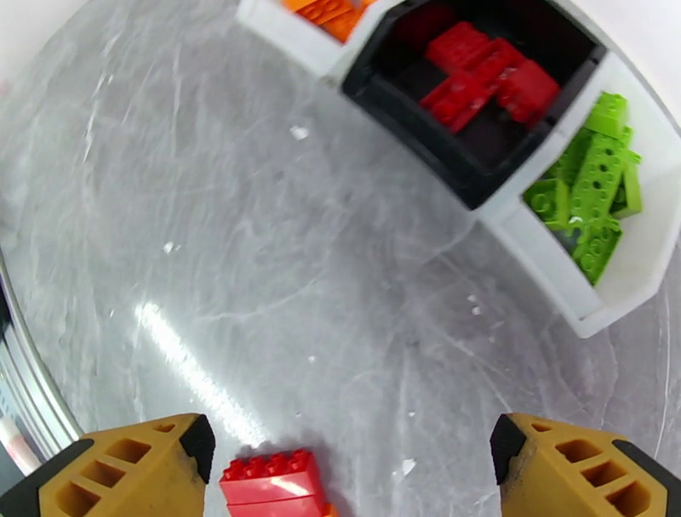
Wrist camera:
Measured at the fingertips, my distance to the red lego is 6 inches.
